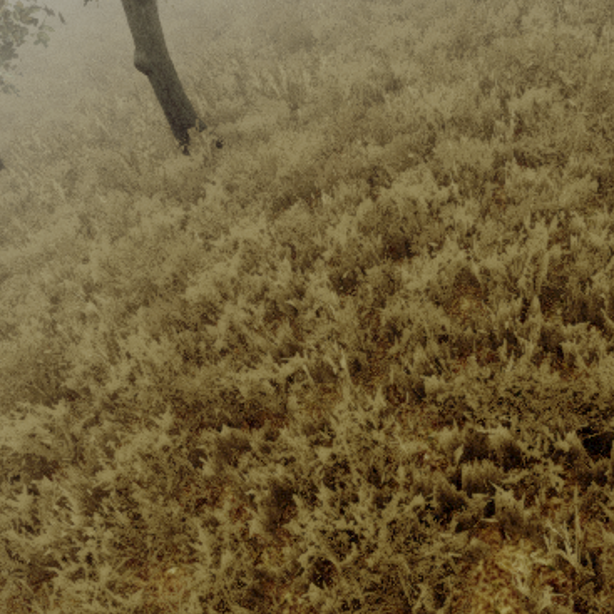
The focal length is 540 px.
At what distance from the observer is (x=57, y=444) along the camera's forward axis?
13.8 ft

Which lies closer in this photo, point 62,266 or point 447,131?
point 447,131

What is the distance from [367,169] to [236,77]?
15.2ft

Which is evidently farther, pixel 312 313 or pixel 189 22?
pixel 189 22

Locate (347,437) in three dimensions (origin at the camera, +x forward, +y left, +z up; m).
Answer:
(3.03, -0.24, -0.76)

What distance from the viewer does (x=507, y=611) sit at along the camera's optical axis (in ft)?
8.44

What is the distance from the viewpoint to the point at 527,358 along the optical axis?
336cm

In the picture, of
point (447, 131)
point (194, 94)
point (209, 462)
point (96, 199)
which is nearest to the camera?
point (209, 462)

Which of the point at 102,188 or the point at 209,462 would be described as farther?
the point at 102,188

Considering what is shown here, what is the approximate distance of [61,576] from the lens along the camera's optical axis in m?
3.28

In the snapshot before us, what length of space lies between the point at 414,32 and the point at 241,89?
2.93 m

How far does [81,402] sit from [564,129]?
5.18 m

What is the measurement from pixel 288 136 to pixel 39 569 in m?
5.04

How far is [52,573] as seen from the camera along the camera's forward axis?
3.48 m

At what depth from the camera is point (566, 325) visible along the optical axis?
12.5 ft

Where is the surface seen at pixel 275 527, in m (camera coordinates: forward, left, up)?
(3.34, 0.20, -1.43)

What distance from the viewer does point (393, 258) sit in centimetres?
508

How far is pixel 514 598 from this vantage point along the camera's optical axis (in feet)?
8.56

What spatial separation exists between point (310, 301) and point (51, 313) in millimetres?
3174

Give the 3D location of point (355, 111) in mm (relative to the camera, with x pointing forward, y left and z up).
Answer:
(6607, -596, 2300)

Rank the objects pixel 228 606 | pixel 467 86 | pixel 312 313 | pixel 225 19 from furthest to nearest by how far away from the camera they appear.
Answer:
pixel 225 19 → pixel 467 86 → pixel 312 313 → pixel 228 606

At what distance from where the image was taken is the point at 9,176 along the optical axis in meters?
8.85

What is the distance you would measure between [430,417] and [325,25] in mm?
8290
